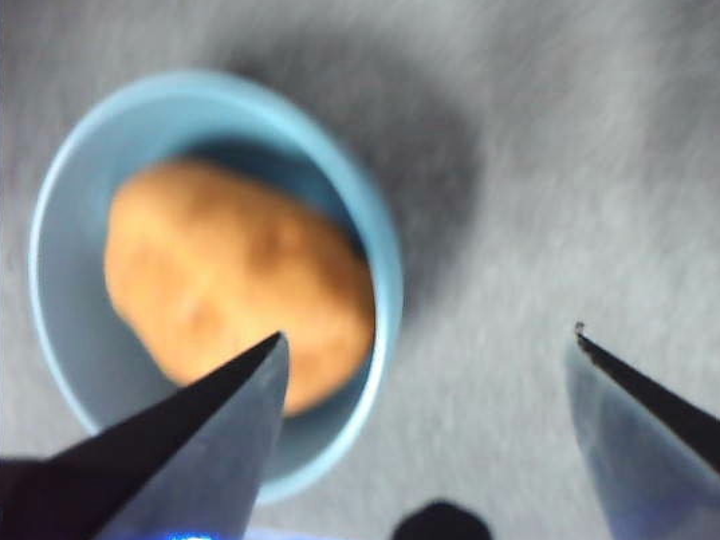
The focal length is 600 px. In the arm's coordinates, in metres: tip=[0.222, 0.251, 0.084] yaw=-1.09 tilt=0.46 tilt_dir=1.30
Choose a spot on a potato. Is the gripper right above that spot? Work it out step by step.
Potato: at (219, 261)
Going straight down, the gripper lands at: (509, 292)
Offset right in the image ≈ -0.071 m
Offset up in the image ≈ 0.013 m
Image right, in the arm's axes = (cos(yaw), sin(yaw)) = (cos(-1.09), sin(-1.09)) = (0.462, -0.887)
Image up, in the arm's axes = (-sin(yaw), cos(yaw)) = (0.887, 0.462)
Move = offset right · image right + offset up · image up = -0.071 · (0.462, -0.887) + 0.013 · (0.887, 0.462) = (-0.021, 0.069) m
Target = tip + move = (0.222, 0.251) + (-0.021, 0.069) = (0.201, 0.320) m
Length of the move = √((-0.021)² + 0.069²) = 0.072 m
Lined up (within 0.02 m)? 0.072 ≥ 0.02, so no
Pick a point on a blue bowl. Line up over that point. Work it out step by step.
Blue bowl: at (204, 114)
Going straight down, the gripper lands at: (509, 292)
Offset right in the image ≈ -0.084 m
Offset up in the image ≈ 0.057 m
Image right, in the arm's axes = (cos(yaw), sin(yaw)) = (cos(-1.09), sin(-1.09)) = (0.462, -0.887)
Image up, in the arm's axes = (-sin(yaw), cos(yaw)) = (0.887, 0.462)
Move = offset right · image right + offset up · image up = -0.084 · (0.462, -0.887) + 0.057 · (0.887, 0.462) = (0.012, 0.101) m
Target = tip + move = (0.222, 0.251) + (0.012, 0.101) = (0.234, 0.352) m
Length of the move = √(0.012² + 0.101²) = 0.102 m
Already lined up (within 0.02 m)? 0.102 ≥ 0.02, so no
